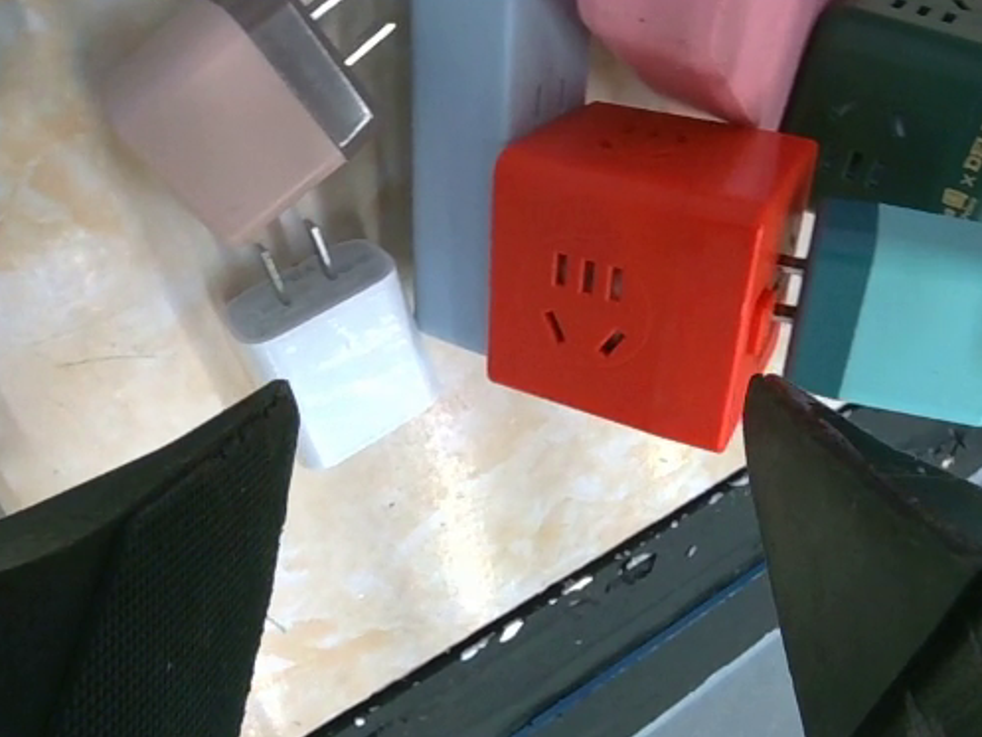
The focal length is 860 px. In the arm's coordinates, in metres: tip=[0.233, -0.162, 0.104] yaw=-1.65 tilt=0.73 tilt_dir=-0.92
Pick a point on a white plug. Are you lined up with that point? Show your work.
White plug: pixel (323, 325)
Going straight down, the gripper lands at: (352, 263)
Gap right in the picture ≈ -0.011 m
Gap up in the picture ≈ -0.011 m
Picture right, in the arm's axes = (cos(yaw), sin(yaw)) = (cos(-1.65), sin(-1.65)) = (-0.079, -0.997)
Picture up, in the arm's axes = (-sin(yaw), cos(yaw)) = (0.997, -0.079)
Move = gap right × picture right + gap up × picture up = -0.011 × (-0.079, -0.997) + (-0.011) × (0.997, -0.079) = (-0.010, 0.012) m
Target = tip + move = (0.233, -0.162) + (-0.010, 0.012) = (0.223, -0.150) m
Distance to move = √((-0.010)² + 0.012²) = 0.016 m
Lined up (within 0.02 m)? 0.016 < 0.02, so yes
